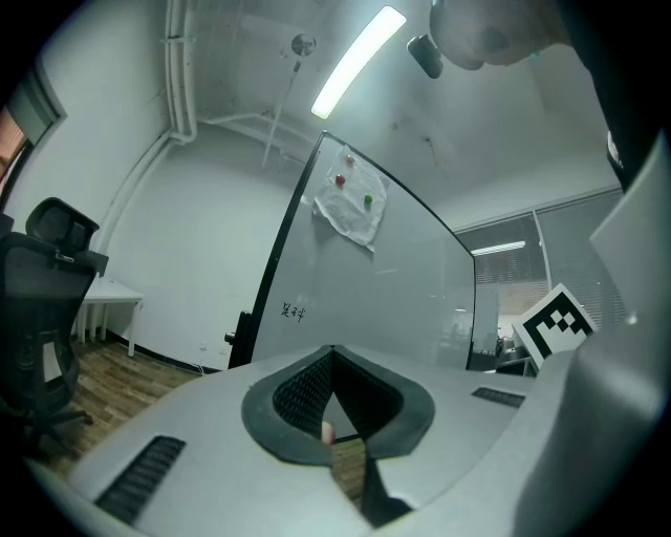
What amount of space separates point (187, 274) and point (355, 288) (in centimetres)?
209.8

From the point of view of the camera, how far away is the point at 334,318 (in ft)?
1.16

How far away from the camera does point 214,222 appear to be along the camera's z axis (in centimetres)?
169.1

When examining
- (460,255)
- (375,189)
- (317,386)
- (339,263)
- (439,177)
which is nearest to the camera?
(317,386)

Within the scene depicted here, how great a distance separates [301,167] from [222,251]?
184.6 centimetres

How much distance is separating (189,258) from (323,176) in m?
2.04

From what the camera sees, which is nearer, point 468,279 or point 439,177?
point 468,279

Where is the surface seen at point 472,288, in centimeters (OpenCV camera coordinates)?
(88.3, 12.9, 81.1)

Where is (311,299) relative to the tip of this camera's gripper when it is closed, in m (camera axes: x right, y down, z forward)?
(-0.054, 0.013, 0.224)

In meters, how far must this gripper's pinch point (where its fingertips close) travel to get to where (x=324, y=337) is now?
0.25

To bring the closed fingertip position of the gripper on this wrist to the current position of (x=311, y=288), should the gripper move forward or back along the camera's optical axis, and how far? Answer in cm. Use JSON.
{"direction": "forward", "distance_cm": 22.7}

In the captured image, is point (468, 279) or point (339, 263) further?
point (468, 279)

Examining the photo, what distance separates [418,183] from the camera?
236.0 centimetres

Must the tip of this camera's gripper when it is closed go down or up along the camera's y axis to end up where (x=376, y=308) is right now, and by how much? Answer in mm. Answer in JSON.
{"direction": "down", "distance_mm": 56}

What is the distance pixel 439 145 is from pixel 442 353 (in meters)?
2.68

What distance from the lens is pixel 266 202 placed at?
2062mm

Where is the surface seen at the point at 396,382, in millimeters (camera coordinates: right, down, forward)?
(30, 54, 63)

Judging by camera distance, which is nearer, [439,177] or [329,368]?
[329,368]

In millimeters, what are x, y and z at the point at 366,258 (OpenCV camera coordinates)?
(89, -27, 417)

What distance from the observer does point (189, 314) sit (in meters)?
1.45

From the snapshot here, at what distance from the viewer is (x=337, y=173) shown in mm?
412

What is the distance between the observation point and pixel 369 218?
17.37 inches

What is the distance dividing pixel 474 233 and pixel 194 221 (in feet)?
11.08

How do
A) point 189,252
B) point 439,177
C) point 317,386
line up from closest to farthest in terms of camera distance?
point 317,386, point 189,252, point 439,177

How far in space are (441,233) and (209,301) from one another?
229.0cm

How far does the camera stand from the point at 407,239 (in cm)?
51.8

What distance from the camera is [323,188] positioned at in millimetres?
384
